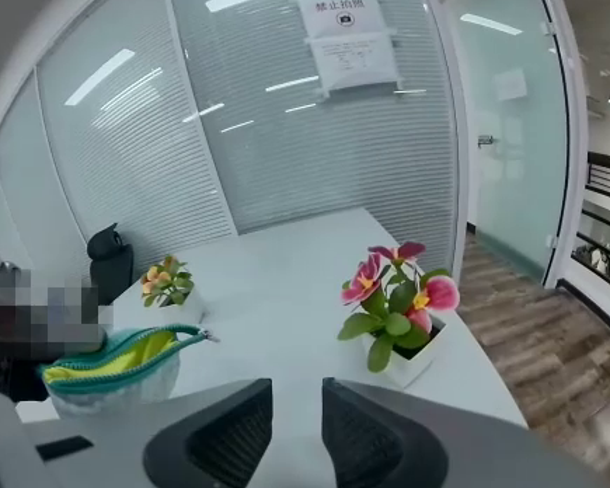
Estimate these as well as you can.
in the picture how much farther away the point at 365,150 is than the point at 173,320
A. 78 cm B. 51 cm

B. 51 cm

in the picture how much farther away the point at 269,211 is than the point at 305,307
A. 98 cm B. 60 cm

B. 60 cm

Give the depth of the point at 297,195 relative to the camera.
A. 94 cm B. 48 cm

A. 94 cm

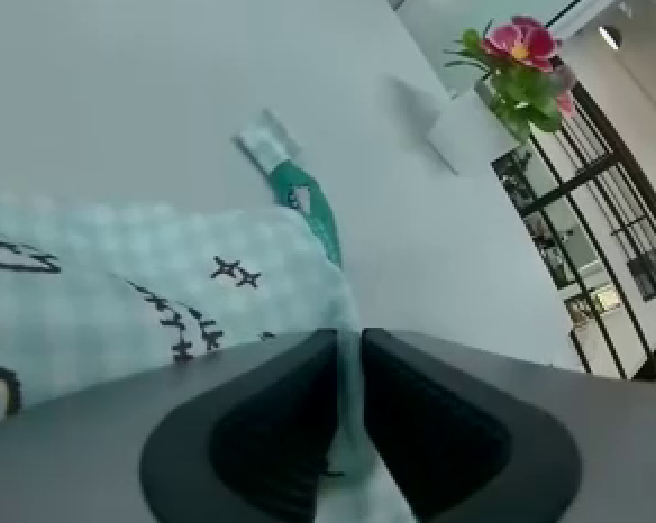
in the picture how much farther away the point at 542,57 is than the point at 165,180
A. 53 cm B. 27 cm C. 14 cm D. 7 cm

D. 7 cm

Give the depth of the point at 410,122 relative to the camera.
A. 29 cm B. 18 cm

A. 29 cm

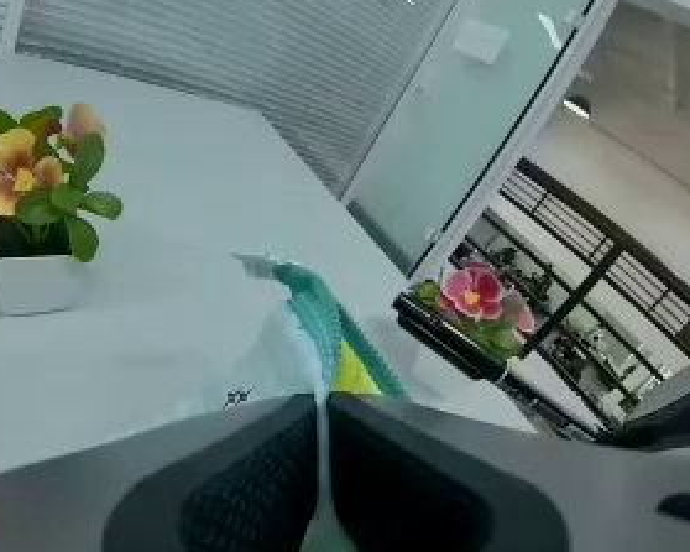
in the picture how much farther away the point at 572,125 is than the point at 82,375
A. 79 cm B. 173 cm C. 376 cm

C. 376 cm

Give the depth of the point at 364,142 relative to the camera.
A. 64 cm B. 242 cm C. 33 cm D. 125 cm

D. 125 cm

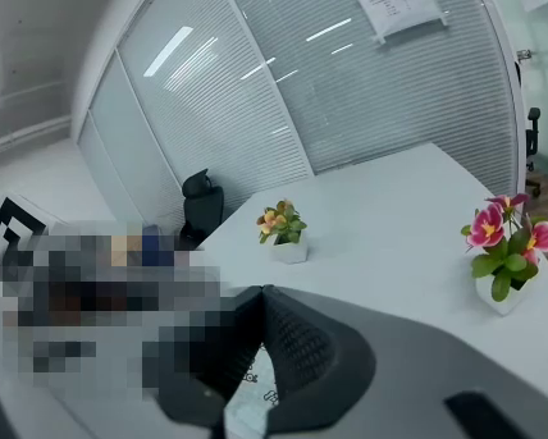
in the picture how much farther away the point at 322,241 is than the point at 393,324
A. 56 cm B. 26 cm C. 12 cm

B. 26 cm

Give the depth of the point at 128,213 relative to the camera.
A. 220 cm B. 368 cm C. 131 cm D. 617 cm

A. 220 cm

